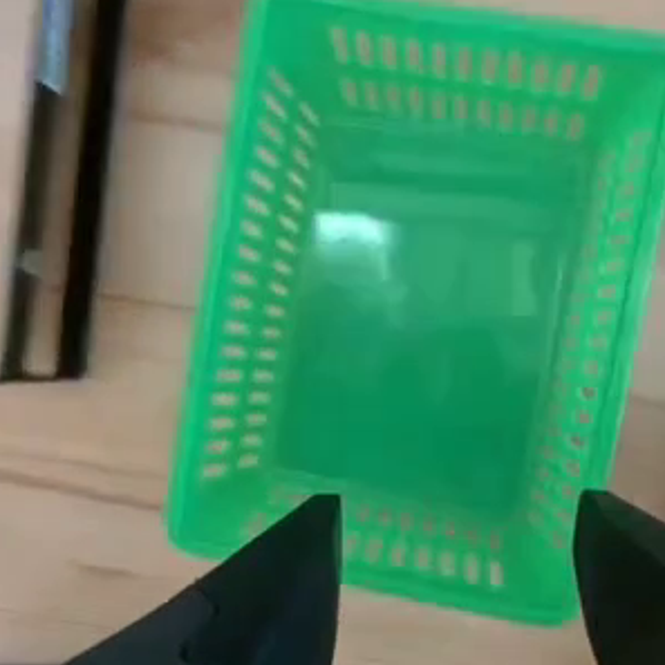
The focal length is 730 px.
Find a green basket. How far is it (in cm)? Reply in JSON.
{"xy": [455, 135], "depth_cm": 24.4}
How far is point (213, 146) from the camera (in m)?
0.251
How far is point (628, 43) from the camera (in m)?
0.185
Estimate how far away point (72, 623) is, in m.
0.266
